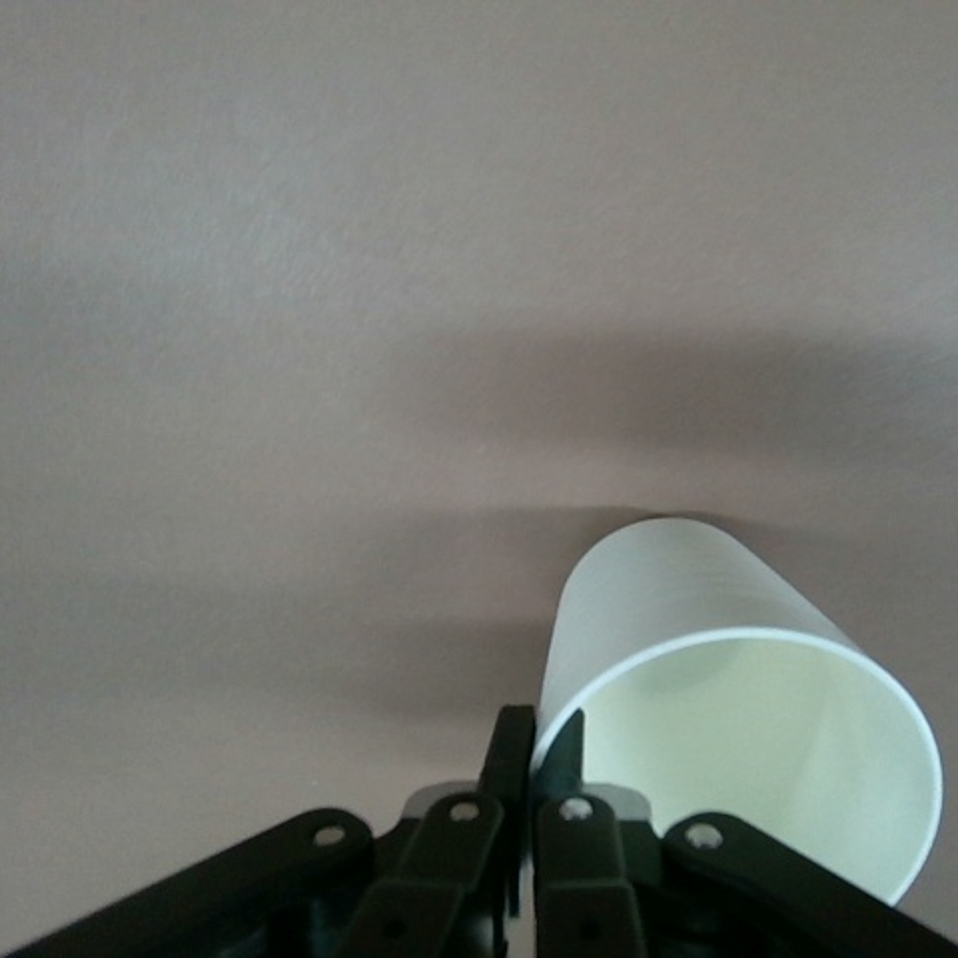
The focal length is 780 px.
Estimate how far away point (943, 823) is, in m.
0.244
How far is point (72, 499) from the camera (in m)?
0.206
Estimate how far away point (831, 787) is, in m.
0.166
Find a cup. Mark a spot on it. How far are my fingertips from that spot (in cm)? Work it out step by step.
Where the fingertips would meet: pixel (538, 780), depth ≈ 16.4 cm
Cup: pixel (729, 699), depth ≈ 20.8 cm
Ahead = object depth - fingertip depth = 20.8 - 16.4 = 4.4 cm
Right of the fingertips ≈ 4.9 cm
Down from the fingertips ≈ -0.5 cm
Straight-line distance = √(ahead² + right² + down²) = √(4.4² + 4.9² + (-0.5)²) = 6.6 cm
